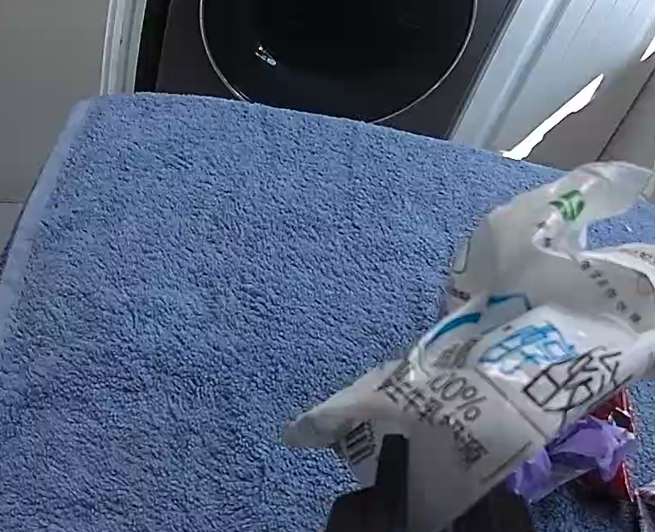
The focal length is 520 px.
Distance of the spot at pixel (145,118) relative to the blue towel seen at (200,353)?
About 21.1 centimeters.
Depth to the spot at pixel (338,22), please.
About 83.8 centimeters.
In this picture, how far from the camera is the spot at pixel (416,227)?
About 33.9 centimeters.
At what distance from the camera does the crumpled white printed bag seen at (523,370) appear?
About 8.1 centimeters.
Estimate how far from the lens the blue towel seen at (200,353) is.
About 22.8 centimeters.
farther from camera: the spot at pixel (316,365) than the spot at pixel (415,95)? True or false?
False.
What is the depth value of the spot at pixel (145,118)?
About 35.8 centimeters.
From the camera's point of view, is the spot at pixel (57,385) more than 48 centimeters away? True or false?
False.
